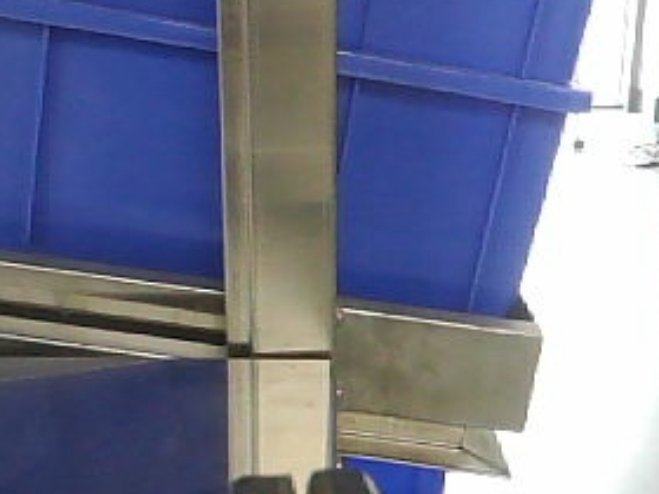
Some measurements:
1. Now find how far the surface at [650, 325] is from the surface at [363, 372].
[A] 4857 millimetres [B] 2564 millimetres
B
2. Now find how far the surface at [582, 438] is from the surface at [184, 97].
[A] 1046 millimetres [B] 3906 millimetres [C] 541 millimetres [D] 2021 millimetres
D
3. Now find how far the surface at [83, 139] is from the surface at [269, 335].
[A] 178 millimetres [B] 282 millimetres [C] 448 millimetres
A
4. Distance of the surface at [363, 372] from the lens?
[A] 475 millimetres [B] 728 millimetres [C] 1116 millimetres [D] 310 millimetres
B
